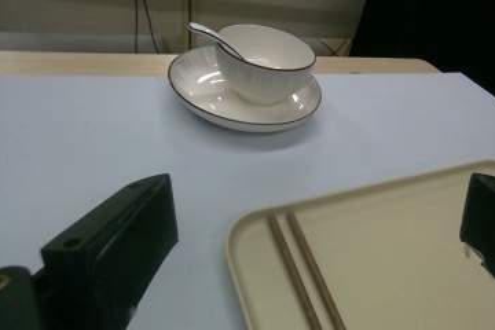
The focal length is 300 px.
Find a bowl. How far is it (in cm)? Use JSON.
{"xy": [266, 77], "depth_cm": 30.8}
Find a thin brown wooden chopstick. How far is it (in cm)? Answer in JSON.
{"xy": [304, 245], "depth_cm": 24.1}
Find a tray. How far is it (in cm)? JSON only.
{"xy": [407, 282], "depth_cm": 24.2}
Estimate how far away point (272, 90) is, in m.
0.32
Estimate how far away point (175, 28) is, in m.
1.40
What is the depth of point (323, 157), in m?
0.34
